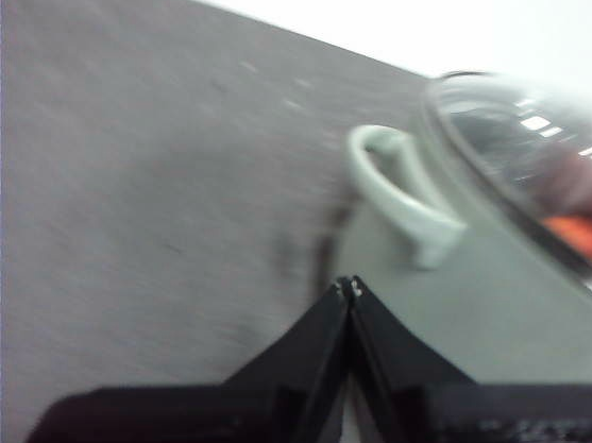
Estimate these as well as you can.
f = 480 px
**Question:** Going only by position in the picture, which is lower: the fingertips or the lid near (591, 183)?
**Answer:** The fingertips.

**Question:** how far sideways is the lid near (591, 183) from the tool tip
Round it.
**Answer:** Right 15 cm.

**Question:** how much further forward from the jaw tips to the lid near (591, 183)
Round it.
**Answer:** Roughly 16 cm.

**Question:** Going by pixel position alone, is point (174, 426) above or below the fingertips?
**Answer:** Below.

